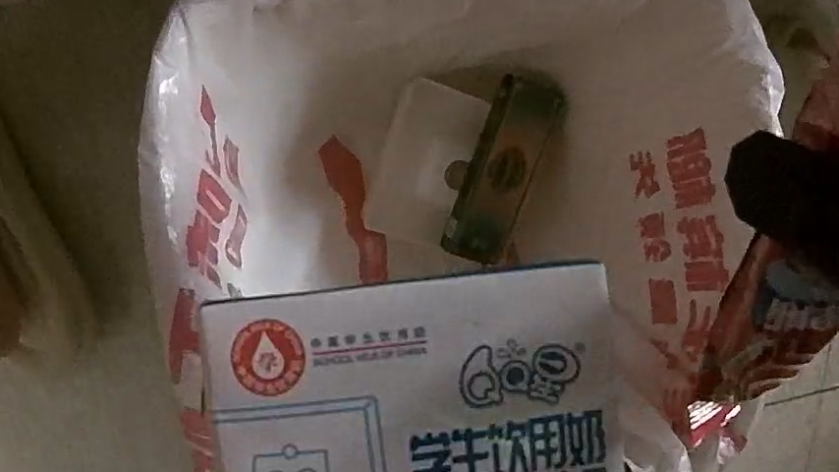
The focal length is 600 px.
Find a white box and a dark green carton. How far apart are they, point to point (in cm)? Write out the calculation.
White box: pixel (424, 130), depth ≈ 34.7 cm
Dark green carton: pixel (503, 159), depth ≈ 35.5 cm
Gap across the image ≈ 5.0 cm
Depth gap = 35.5 - 34.7 = 0.8 cm
Distance = √(gap across the image² + depth gap²) = √(5.0² + 0.8²) = 5.1 cm
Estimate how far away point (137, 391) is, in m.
0.417
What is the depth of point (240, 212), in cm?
23.4
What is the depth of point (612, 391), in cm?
9.1
